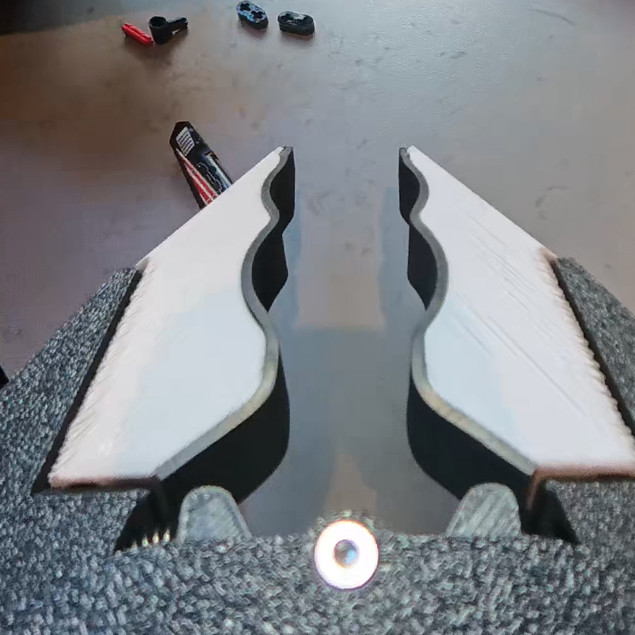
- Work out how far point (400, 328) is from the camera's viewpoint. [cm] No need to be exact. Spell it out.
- seventeen centimetres
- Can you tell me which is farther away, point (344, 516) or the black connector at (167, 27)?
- the black connector at (167, 27)
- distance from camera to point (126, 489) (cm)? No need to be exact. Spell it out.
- seven centimetres
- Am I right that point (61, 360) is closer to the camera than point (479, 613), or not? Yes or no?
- no
